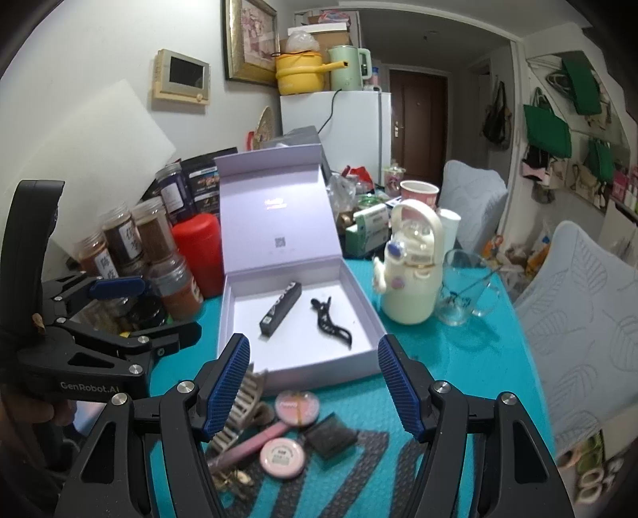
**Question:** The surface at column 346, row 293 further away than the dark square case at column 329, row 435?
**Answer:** yes

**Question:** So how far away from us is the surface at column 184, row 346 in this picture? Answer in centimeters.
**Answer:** It's about 13.9 cm away.

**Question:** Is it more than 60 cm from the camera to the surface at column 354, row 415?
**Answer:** no

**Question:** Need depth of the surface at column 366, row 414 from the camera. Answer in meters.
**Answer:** Roughly 0.264 m from the viewpoint.

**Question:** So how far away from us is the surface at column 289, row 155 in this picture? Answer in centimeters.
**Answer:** Depth: 47.4 cm.

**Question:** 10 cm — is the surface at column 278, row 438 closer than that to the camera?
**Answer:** no

